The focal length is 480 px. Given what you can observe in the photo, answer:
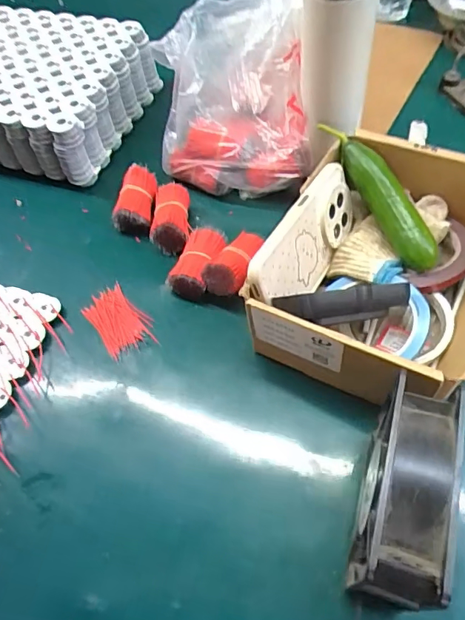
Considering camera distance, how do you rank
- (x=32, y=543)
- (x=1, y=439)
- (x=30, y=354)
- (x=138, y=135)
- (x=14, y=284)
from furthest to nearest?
(x=138, y=135) → (x=14, y=284) → (x=30, y=354) → (x=1, y=439) → (x=32, y=543)

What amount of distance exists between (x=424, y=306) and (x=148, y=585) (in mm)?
306

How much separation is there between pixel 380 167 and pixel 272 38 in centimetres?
18.2

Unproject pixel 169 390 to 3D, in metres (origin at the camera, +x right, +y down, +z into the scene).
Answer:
(-0.056, 0.071, 0.425)

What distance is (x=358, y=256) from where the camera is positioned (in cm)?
43.8

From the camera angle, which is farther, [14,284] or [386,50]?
[386,50]

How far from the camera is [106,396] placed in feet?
1.391

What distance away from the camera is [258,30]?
1.669 ft

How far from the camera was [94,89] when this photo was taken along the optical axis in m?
0.529

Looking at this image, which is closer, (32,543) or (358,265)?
(32,543)

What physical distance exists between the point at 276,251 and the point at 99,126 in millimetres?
295

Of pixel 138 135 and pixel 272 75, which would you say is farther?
pixel 138 135

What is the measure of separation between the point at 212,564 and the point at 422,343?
245 millimetres

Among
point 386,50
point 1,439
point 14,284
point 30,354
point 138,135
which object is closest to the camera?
point 1,439

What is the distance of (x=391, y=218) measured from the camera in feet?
1.409

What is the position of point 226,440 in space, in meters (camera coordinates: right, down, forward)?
(-0.005, 0.112, 0.414)

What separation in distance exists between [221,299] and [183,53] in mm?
255

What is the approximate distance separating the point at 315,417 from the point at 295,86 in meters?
0.320

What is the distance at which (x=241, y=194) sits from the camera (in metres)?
0.532

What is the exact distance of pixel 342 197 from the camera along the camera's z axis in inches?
17.78

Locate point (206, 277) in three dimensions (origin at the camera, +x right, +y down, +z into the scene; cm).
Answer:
(-2.4, -3.0, 44.7)

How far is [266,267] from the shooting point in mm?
377

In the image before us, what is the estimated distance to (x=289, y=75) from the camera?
1.549 ft
